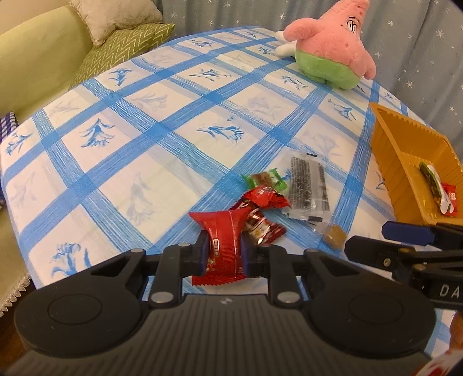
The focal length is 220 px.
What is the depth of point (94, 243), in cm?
16.5
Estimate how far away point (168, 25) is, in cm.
76.4
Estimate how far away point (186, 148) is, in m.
0.24
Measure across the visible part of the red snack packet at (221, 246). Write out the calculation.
Physical size ≈ 5.4 cm
Edge pixels: (220, 211), (223, 283)
Apparent size = √((223 - 220)² + (283 - 211)²) = 72 px
